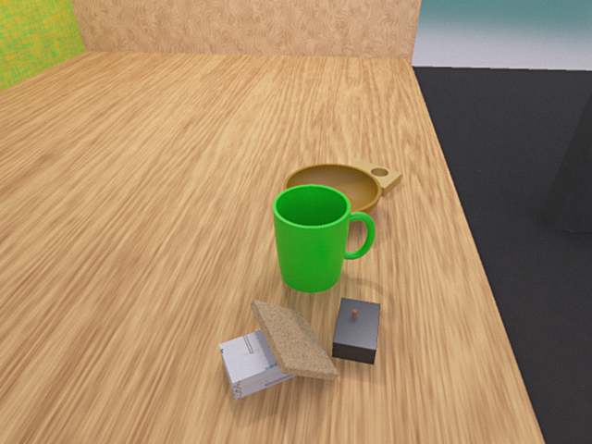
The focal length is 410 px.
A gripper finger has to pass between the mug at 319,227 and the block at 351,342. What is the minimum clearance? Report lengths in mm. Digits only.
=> 34
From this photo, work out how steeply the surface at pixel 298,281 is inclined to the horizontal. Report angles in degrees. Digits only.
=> 84
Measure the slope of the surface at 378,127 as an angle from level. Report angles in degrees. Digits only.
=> 0
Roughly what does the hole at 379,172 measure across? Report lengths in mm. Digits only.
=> 30
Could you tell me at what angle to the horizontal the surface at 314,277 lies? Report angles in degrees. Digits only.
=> 85
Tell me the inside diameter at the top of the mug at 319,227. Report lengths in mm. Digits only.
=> 81
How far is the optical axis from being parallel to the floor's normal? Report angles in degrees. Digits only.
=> 54
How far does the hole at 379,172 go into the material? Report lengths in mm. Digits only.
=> 12
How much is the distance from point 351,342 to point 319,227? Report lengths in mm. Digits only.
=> 120
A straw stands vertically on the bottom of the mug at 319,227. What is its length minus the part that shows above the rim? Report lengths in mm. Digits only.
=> 98
